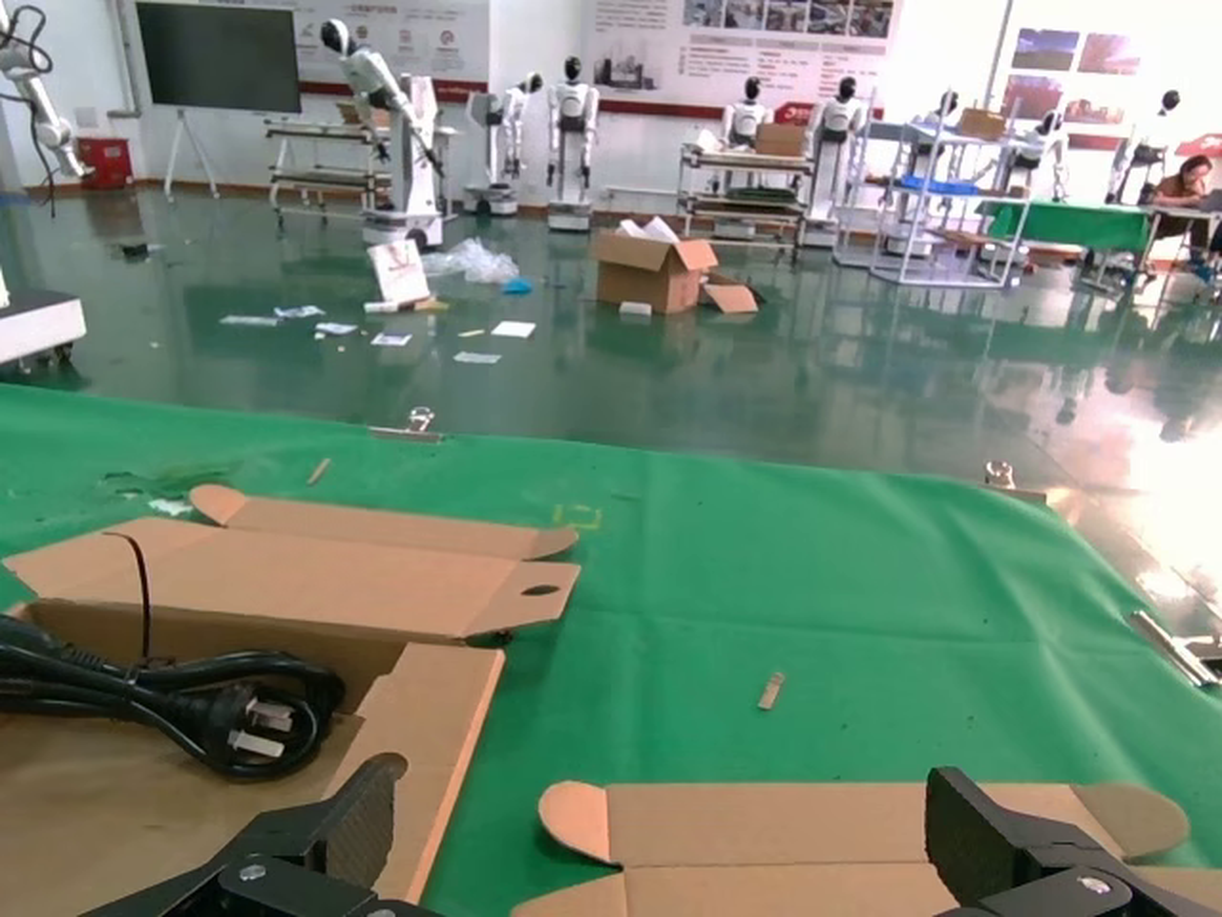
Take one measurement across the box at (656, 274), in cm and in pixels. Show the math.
True span ≈ 55.8 cm
Opposite edges: (600, 269), (701, 278)
Span in pixels = √((701 − 600)² + (278 − 269)²) = 101 px
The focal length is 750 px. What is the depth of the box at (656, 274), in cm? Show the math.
Depth = focal length × true span / span in pixels = 750 × 55.8 / 101 = 414.4 cm
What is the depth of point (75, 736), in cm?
37.8
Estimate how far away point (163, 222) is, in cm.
515.2
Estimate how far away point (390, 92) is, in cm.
449.4
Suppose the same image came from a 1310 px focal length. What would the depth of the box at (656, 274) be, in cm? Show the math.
Depth = focal length × true span / span in pixels = 1310 × 55.8 / 101 = 723.7 cm
